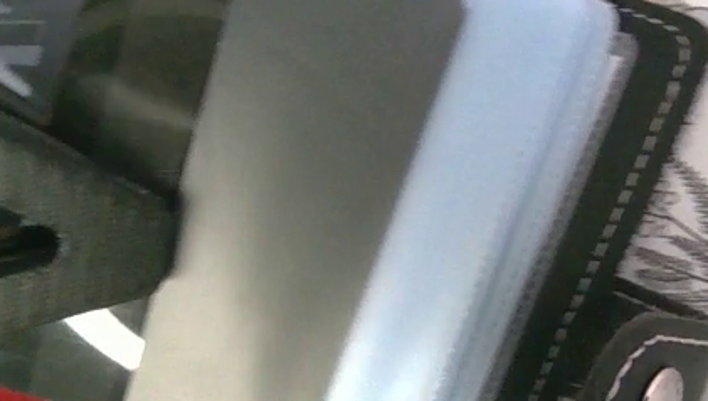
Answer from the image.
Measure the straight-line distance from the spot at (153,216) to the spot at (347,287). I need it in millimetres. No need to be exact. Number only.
32
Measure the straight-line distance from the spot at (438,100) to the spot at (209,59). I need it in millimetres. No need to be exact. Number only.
36
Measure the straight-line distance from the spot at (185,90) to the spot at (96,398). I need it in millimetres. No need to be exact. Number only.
54
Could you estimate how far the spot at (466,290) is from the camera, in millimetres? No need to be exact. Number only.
112
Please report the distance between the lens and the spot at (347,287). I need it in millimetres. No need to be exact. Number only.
118
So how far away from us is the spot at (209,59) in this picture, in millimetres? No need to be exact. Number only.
116
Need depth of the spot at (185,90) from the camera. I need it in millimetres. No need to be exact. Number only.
117
